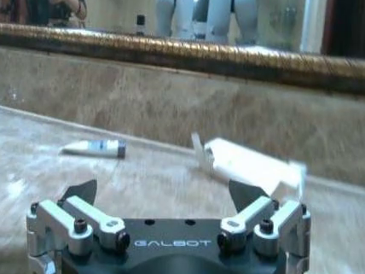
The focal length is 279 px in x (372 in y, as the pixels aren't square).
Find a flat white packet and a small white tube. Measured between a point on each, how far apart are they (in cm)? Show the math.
Flat white packet: pixel (248, 166), depth ~ 43.8 cm
Small white tube: pixel (94, 149), depth ~ 49.6 cm
Difference in the image plane ~ 25.5 cm
Depth difference = 49.6 - 43.8 = 5.8 cm
Straight-line distance = sqrt(difference in the image plane**2 + depth difference**2) = sqrt(25.5**2 + 5.8**2) = 26.2 cm
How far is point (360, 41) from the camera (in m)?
1.365
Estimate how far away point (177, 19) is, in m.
1.461
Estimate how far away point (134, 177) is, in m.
0.436
